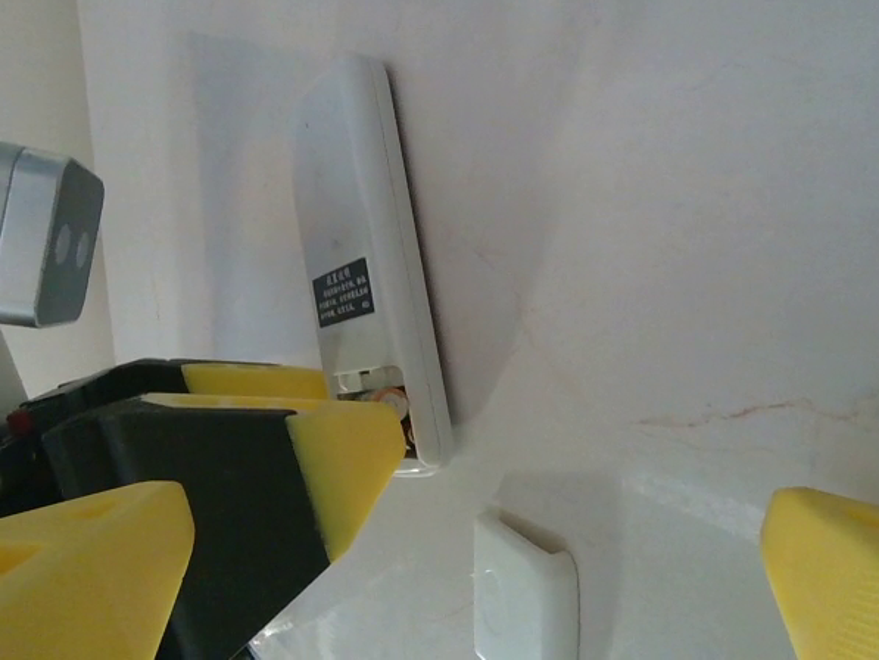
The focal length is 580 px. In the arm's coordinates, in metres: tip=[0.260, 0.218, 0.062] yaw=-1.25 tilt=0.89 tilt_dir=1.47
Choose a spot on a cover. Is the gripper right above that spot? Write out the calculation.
Cover: pixel (523, 601)
Going straight down, the gripper lands at: (651, 436)
Error right in the picture: about -0.032 m
Error up in the picture: about -0.055 m
Picture right, in the arm's axes = (cos(yaw), sin(yaw)) = (cos(-1.25), sin(-1.25)) = (0.315, -0.949)
Picture up, in the arm's axes = (-sin(yaw), cos(yaw)) = (0.949, 0.315)
Move = error right * picture right + error up * picture up = -0.032 * (0.315, -0.949) + (-0.055) * (0.949, 0.315) = (-0.062, 0.013) m
New position = tip + move = (0.260, 0.218) + (-0.062, 0.013) = (0.198, 0.231) m
Length of the move = sqrt((-0.062)^2 + 0.013^2) = 0.063 m
Lined up (within 0.02 m)? 0.063 >= 0.02, so no
